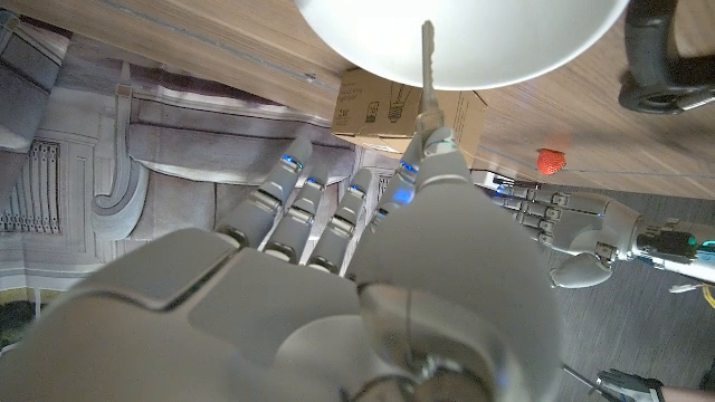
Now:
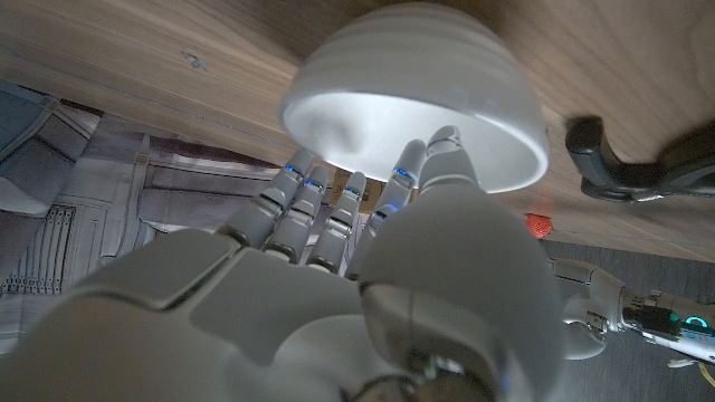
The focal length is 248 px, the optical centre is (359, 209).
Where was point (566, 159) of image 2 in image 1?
[613, 53]
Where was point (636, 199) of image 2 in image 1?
[681, 107]
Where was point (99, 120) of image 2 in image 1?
[69, 42]
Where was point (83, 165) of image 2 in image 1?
[59, 96]
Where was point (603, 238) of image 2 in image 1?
[614, 177]
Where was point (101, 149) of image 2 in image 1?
[76, 78]
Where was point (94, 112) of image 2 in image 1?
[61, 32]
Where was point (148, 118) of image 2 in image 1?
[123, 39]
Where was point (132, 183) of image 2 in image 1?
[117, 118]
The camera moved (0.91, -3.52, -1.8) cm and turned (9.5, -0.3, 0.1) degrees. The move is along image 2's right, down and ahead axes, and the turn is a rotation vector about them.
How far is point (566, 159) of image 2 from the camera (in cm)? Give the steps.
Match in image 1: (613, 53)
Lens distortion: small, but non-square pixels can throw off triangulation
Estimated depth ~ 23.4 cm
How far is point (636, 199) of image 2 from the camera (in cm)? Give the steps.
Match in image 1: (681, 107)
Lens distortion: small, but non-square pixels can throw off triangulation
Estimated depth ~ 23.5 cm
